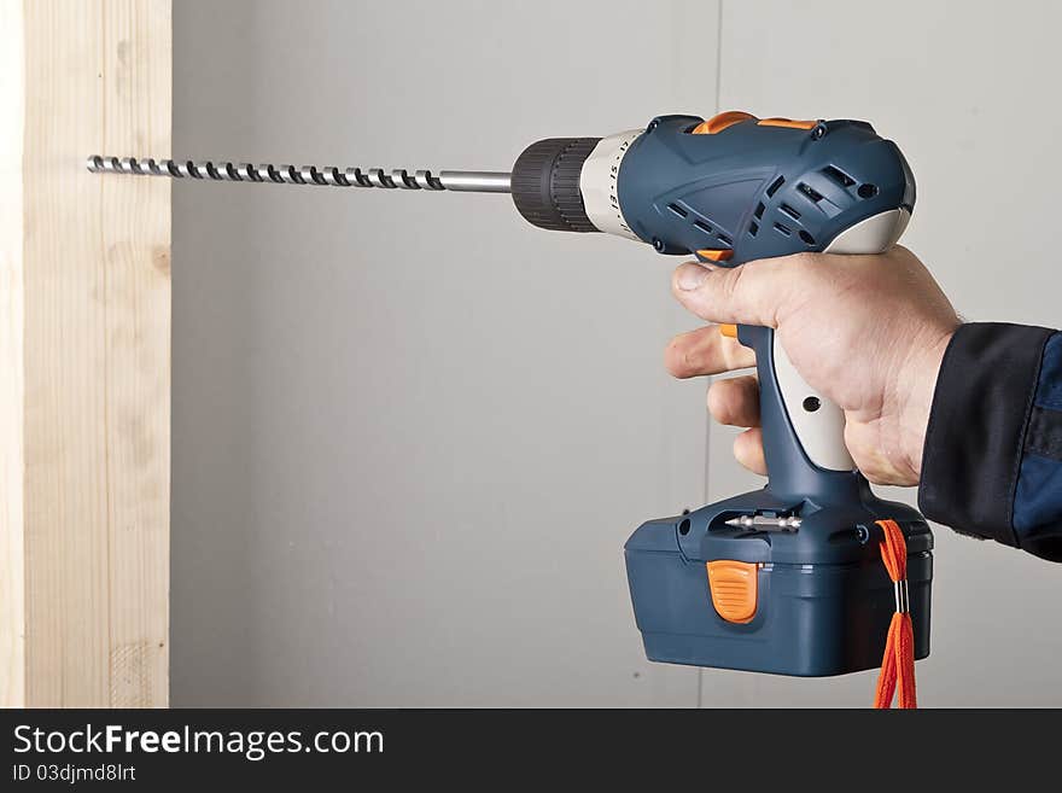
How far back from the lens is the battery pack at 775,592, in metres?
~0.750 metres.

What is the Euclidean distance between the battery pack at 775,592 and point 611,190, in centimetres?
~17.9 centimetres.

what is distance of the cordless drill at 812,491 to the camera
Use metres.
~0.771 metres.

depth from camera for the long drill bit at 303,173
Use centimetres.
~90.8 centimetres.

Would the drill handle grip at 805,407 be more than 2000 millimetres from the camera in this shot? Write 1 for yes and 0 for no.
0

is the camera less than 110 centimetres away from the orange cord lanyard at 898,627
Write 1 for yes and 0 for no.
1

